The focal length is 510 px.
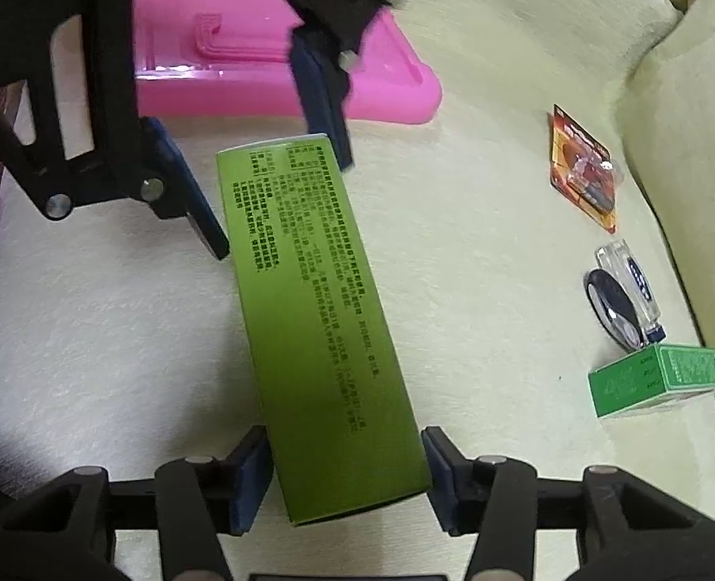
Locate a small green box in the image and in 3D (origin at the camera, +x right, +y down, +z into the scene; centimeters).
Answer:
(660,382), at (17.8, 5.2, 25.6)

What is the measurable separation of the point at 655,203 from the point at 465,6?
28.1cm

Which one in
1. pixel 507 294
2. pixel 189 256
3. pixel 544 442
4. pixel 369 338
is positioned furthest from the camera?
pixel 507 294

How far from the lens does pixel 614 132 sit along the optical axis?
1.744 feet

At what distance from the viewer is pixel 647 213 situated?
0.47m

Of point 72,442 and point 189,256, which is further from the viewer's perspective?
point 189,256

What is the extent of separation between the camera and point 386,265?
0.884 feet

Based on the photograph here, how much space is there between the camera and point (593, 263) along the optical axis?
0.36 m

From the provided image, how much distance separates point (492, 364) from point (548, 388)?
45 millimetres

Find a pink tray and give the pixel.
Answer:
[278,61]

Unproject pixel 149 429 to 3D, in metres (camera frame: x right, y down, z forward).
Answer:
(-0.082, 0.054, 0.183)

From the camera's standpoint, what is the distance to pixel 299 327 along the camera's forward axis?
0.13 meters

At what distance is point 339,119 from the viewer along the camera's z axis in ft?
0.53

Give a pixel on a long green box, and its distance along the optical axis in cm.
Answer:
(322, 328), 12.8 cm

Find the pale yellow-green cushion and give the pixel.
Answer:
[496,184]

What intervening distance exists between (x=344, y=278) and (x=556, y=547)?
20.3cm

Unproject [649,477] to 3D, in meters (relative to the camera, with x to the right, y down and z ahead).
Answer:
(0.205, 0.128, 0.295)

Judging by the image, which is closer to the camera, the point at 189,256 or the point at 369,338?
the point at 369,338

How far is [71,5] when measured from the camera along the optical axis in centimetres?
8.3

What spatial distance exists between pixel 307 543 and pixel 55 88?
183mm

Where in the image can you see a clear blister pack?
[589,175]

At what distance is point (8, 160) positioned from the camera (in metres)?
0.09
